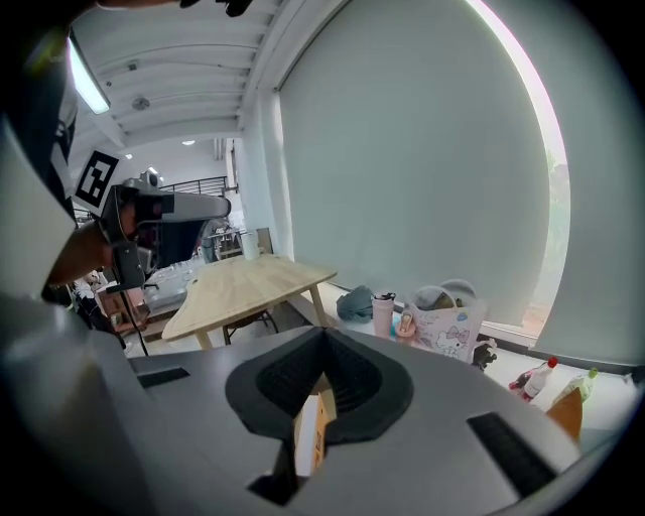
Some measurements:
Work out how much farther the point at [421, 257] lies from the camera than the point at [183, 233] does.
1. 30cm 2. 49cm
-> 2
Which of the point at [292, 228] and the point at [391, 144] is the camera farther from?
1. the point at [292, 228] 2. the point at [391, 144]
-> 1
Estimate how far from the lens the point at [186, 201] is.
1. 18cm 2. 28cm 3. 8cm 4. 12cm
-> 4
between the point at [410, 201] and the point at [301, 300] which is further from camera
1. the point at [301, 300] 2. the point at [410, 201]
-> 1
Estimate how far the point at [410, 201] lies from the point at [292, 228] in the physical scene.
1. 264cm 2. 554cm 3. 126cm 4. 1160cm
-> 3
